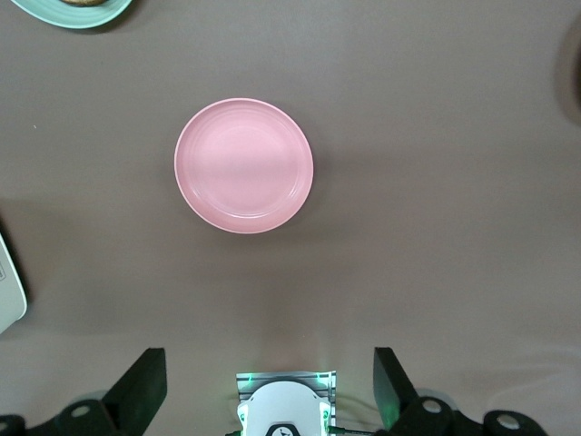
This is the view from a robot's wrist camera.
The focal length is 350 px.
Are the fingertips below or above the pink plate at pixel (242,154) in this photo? In the photo, the fingertips are below the pink plate at pixel (242,154).
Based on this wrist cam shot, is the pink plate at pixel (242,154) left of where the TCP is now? Yes
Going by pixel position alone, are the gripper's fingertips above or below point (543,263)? The gripper's fingertips appear below point (543,263) in the frame.
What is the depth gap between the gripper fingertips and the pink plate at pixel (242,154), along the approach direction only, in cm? Around 36.8 cm to go.
